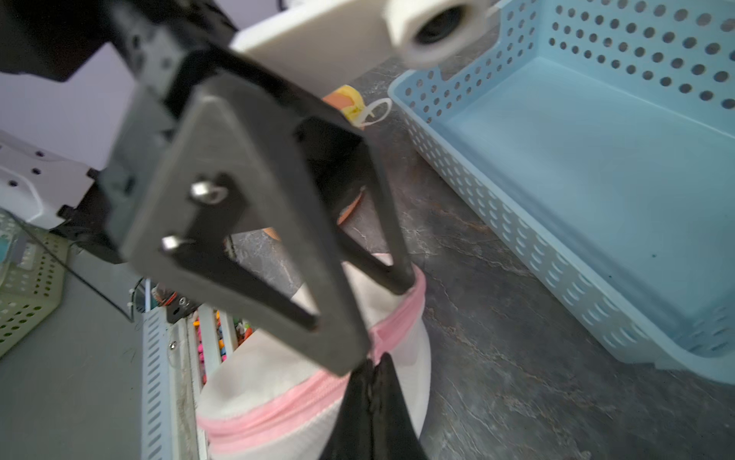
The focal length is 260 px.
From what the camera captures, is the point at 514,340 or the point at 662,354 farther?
the point at 514,340

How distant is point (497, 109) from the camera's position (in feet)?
1.02

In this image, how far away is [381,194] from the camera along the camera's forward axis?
0.12m

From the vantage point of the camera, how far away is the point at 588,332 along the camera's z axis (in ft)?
0.62

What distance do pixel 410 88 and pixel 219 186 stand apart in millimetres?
265

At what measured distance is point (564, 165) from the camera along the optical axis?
0.25 metres

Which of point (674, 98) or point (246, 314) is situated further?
point (674, 98)

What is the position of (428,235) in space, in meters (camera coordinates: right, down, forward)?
(0.063, 0.011, 0.274)

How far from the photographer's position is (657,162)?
0.22 metres

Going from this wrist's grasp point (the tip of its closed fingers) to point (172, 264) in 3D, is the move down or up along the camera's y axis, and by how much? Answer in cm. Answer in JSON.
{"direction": "up", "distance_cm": 4.0}

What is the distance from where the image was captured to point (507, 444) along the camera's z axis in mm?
180

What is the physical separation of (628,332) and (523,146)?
0.19 m

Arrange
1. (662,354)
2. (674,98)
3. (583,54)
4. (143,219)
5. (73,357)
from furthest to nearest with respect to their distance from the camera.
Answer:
(73,357)
(583,54)
(674,98)
(662,354)
(143,219)

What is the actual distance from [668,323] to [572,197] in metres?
0.10

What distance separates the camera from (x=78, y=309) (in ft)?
1.50

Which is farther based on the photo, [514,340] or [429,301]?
[429,301]

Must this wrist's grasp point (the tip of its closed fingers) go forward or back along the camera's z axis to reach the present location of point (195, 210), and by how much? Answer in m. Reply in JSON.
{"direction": "back", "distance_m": 0.032}

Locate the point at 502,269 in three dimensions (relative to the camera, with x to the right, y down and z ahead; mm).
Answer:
(119, 38, 232)

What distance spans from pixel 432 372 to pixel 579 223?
0.570 feet

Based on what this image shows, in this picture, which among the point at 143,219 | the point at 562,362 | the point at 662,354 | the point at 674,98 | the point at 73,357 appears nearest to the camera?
the point at 143,219

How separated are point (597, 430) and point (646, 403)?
0.03 meters

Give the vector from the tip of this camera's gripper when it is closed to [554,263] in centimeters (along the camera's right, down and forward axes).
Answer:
(12.0, -2.7, 7.2)

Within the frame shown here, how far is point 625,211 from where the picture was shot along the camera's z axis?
214 mm

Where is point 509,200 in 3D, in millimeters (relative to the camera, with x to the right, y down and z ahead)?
(94, -15, 174)

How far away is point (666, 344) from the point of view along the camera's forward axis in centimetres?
11.4

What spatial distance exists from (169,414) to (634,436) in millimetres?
418

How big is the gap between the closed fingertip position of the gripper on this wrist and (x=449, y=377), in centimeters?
14.7
